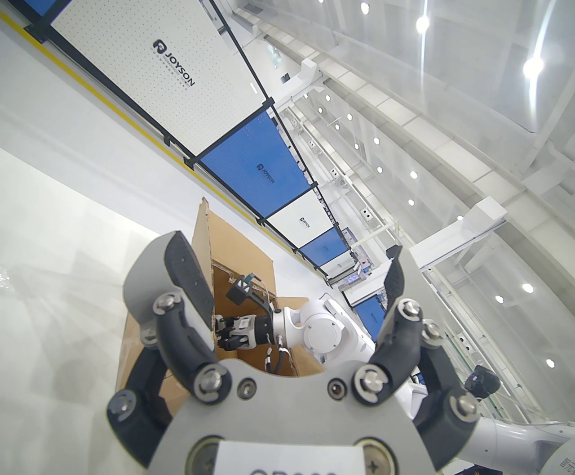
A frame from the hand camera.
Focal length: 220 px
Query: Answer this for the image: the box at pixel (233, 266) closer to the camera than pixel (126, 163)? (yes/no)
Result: Yes.
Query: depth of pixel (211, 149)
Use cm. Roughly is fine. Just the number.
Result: 241
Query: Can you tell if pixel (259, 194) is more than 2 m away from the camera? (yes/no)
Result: Yes.
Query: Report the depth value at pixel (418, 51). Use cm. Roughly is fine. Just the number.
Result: 636
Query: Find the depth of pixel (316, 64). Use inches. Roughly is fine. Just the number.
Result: 336
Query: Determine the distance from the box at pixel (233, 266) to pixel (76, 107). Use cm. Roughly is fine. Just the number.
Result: 183
